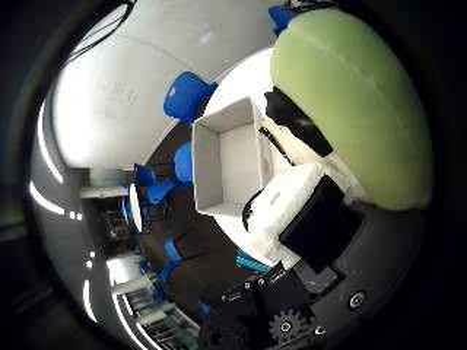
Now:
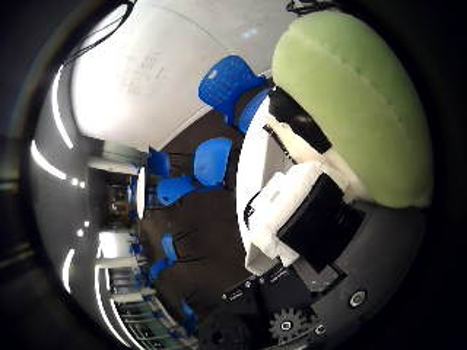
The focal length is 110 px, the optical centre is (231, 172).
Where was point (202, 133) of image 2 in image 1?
[178, 141]
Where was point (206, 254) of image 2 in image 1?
[207, 249]
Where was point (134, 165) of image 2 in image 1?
[123, 186]
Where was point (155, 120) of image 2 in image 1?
[134, 138]
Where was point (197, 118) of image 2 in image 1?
[172, 128]
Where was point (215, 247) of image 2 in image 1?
[212, 239]
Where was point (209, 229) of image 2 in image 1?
[203, 225]
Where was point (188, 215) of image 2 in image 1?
[183, 217]
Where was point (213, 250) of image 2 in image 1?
[211, 243]
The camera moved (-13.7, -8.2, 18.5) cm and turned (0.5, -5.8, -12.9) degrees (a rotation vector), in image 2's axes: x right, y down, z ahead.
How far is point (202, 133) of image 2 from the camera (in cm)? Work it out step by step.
Match in image 1: (178, 141)
Lens distortion: small
With the camera's turn undone = (178, 141) rotated by (-0.5, 5.8, 12.9) degrees = (199, 134)
Parallax in x = 199 - 202 = -3 px, too small to triangulate
Depth ≈ 202.0 cm
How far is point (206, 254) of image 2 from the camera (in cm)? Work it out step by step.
Match in image 1: (207, 249)
Lens distortion: too large to triangulate
Depth ≈ 146.7 cm
